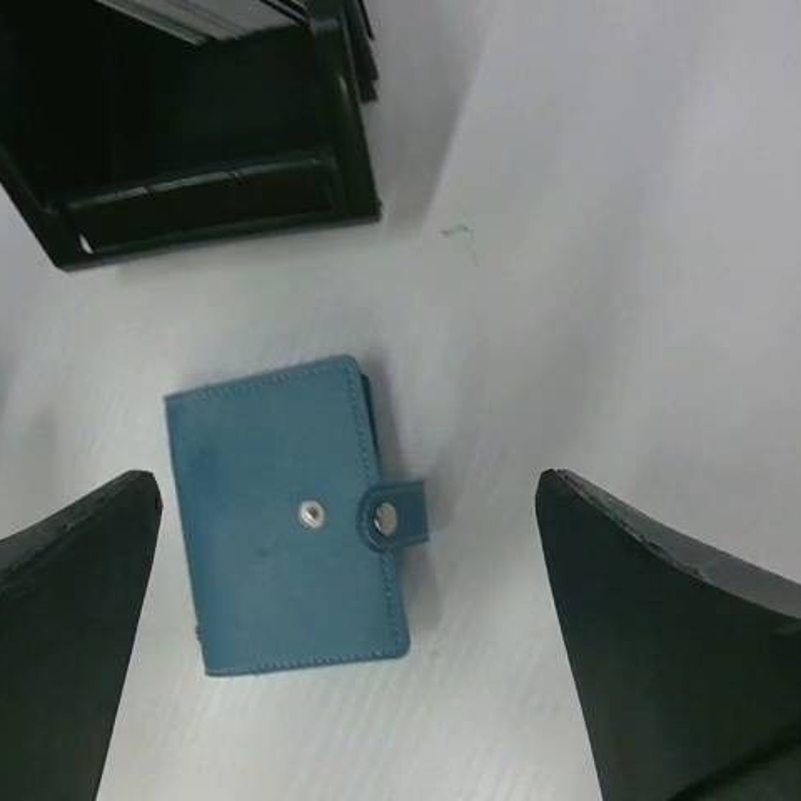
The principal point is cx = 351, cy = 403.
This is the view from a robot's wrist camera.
1. Determine where the wallet lies with respect to the gripper's fingertips, reporting x, y, z in cm with camera axes x right, y down, z forward.
(-1.6, 2.5, 10.0)
